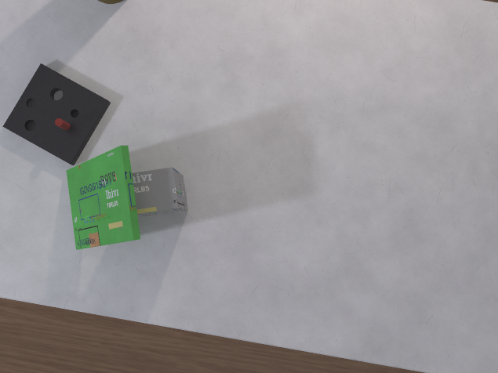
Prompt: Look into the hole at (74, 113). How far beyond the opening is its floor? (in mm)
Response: 11

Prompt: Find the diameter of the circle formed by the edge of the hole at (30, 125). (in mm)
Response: 15

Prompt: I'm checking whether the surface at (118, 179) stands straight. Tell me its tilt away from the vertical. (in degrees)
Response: 42

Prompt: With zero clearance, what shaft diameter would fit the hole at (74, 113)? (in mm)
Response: 11

